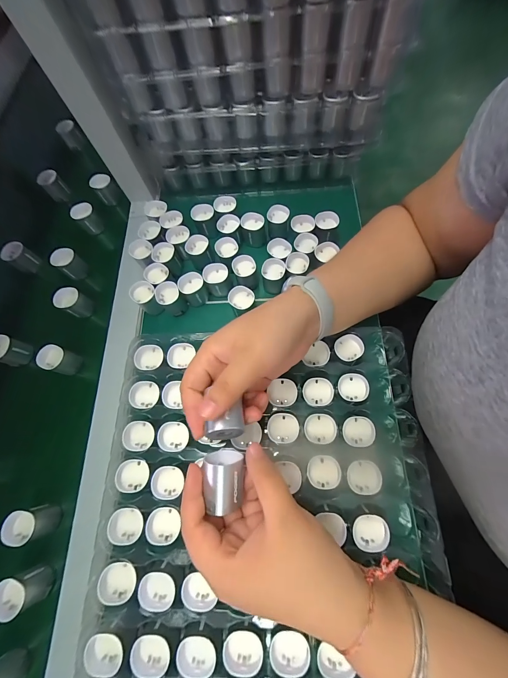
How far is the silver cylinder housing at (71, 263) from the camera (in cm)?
39.3
